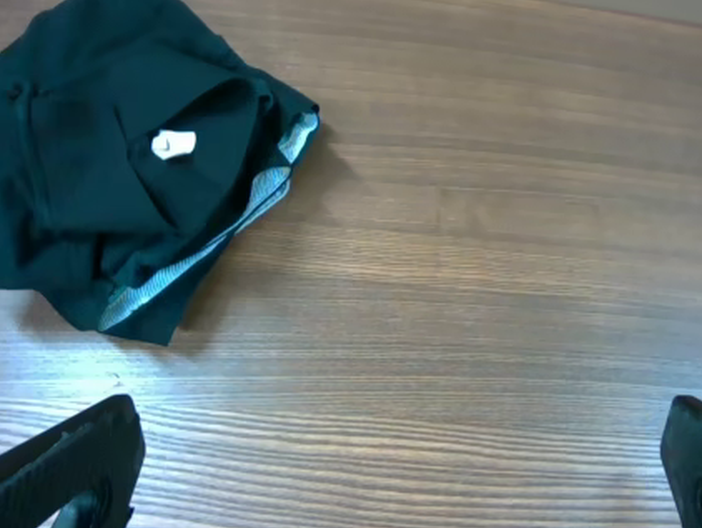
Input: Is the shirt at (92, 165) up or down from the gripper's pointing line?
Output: down
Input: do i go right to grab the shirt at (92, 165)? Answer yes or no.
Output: No.
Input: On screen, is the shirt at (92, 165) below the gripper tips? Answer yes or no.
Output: No.
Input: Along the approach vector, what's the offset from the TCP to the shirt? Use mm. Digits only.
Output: 273
